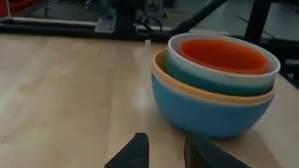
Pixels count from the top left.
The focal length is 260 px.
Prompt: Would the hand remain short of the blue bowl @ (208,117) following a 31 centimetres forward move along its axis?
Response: No.

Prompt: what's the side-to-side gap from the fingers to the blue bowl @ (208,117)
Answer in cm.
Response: In the left-right direction, the blue bowl @ (208,117) is displaced from the claw by 6.7 centimetres right.

